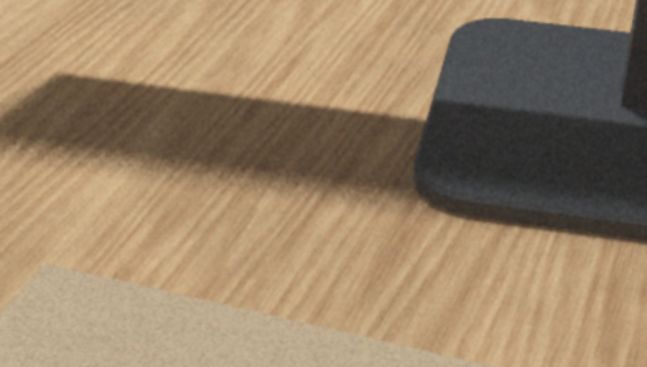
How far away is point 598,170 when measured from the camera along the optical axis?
1.788 feet

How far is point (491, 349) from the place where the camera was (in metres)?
0.462

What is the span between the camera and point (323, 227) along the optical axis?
522 mm

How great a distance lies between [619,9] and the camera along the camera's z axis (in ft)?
2.301

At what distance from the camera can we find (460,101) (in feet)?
1.939

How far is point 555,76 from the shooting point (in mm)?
614
